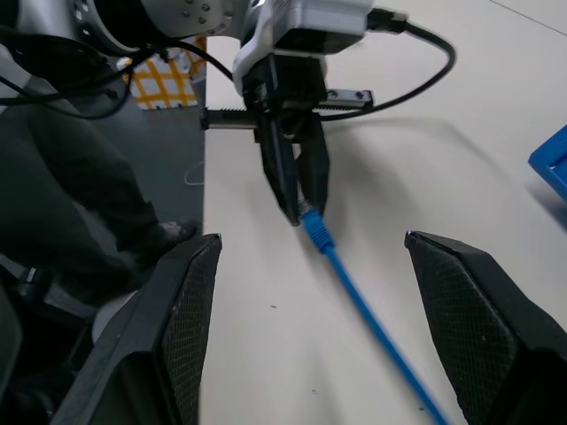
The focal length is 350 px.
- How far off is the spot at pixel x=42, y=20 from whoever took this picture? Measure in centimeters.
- 22.0 cm
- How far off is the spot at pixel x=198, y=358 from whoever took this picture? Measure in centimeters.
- 7.6 cm
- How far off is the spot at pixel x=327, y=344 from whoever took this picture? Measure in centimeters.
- 19.1 cm
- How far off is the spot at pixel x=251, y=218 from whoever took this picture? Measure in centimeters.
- 26.4 cm
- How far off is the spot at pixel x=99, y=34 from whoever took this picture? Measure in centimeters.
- 23.2 cm
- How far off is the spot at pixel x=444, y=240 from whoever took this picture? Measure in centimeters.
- 9.1 cm
